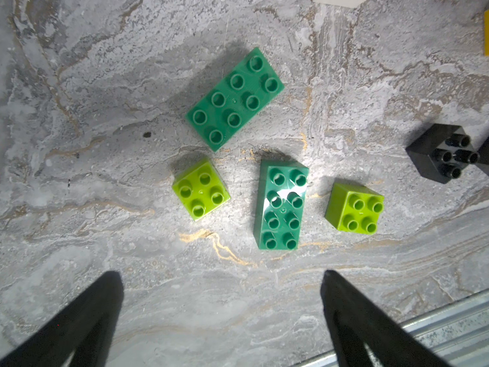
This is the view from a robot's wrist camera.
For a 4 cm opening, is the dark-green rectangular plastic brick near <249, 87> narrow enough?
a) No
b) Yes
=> b)
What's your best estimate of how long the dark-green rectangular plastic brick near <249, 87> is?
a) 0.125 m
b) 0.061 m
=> b)
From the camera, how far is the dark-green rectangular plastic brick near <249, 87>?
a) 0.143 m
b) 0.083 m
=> a)
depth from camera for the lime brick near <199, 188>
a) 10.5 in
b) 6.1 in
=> b)
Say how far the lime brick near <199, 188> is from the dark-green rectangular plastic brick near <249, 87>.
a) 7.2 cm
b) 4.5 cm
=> a)
